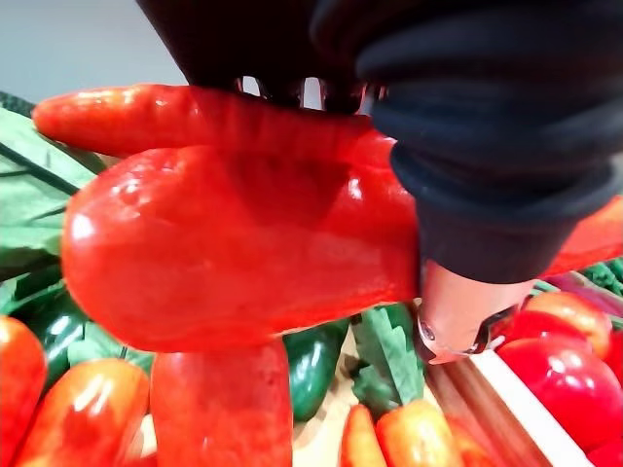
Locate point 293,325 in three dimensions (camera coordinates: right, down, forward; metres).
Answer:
(-0.007, 0.023, 0.081)

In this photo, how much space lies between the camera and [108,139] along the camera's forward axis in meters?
0.080

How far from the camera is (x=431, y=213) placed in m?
0.066

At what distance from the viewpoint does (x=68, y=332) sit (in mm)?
134

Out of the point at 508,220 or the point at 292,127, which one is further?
the point at 292,127

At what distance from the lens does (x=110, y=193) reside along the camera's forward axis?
6.4 cm

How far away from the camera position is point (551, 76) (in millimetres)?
41

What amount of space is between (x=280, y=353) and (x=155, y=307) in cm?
4.1

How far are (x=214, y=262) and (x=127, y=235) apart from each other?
19 millimetres

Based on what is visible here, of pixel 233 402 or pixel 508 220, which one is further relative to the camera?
pixel 233 402

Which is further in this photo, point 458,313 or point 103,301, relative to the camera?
point 458,313

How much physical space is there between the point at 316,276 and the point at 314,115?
4.5 cm

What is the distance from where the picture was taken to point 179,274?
0.222 feet

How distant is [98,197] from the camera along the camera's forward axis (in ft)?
0.210

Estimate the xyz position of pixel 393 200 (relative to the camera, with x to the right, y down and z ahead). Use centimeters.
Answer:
(2.1, -1.2, 8.2)

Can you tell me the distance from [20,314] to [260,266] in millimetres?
143

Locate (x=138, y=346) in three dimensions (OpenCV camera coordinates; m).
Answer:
(-0.044, 0.025, 0.071)

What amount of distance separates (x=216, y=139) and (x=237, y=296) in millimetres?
41

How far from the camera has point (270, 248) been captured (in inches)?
2.91

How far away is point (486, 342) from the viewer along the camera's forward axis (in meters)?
0.096

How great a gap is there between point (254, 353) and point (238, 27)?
8.1 cm
